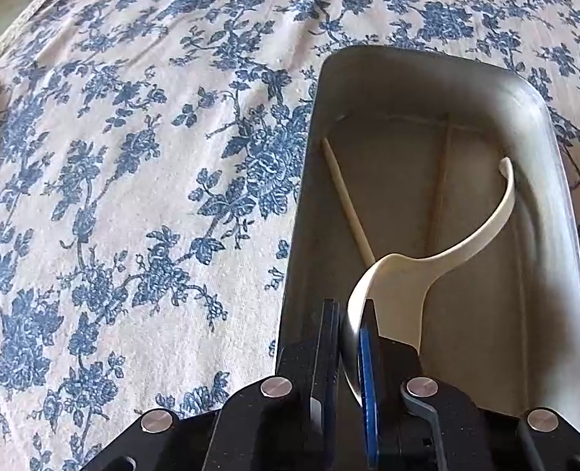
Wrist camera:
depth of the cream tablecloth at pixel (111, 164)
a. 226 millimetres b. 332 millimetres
a
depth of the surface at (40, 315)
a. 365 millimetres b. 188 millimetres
b
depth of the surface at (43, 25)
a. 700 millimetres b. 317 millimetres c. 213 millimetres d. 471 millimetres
b
